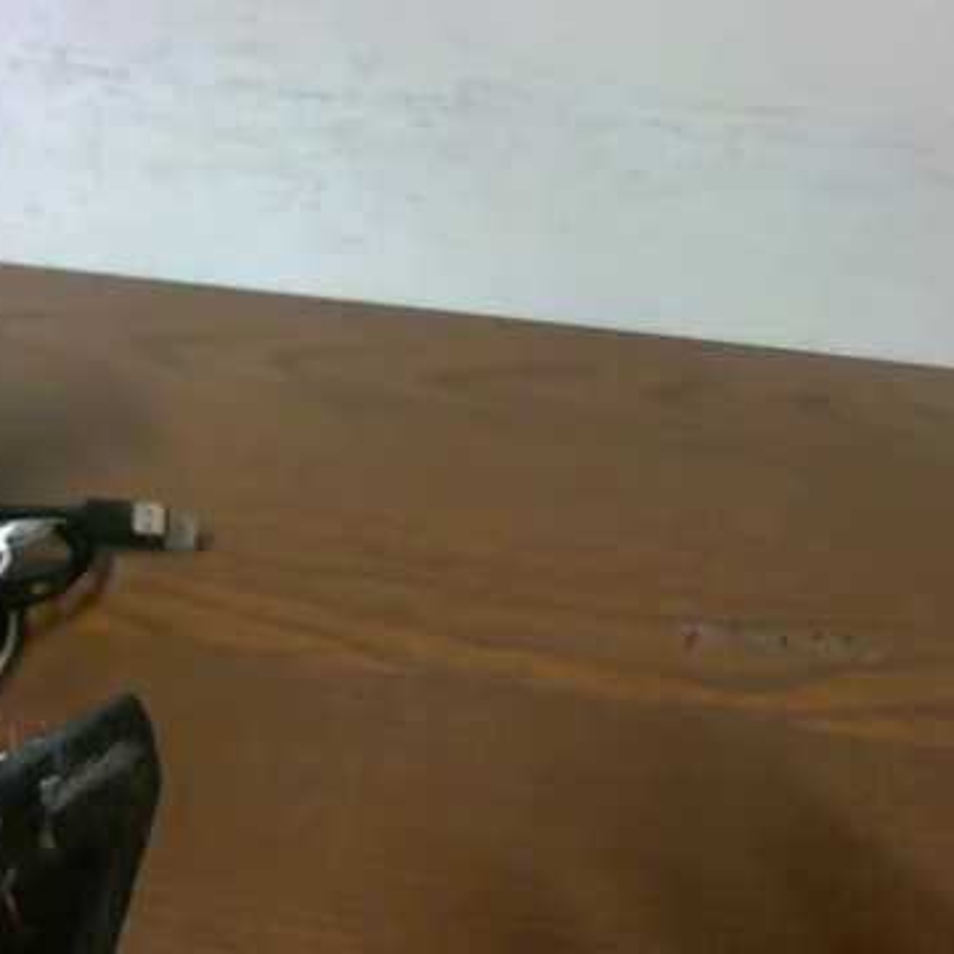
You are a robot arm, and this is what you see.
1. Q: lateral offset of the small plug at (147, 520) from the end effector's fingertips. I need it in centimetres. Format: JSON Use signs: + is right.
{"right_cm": -18.2}
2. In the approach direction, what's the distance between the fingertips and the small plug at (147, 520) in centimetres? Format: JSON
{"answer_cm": 25.3}
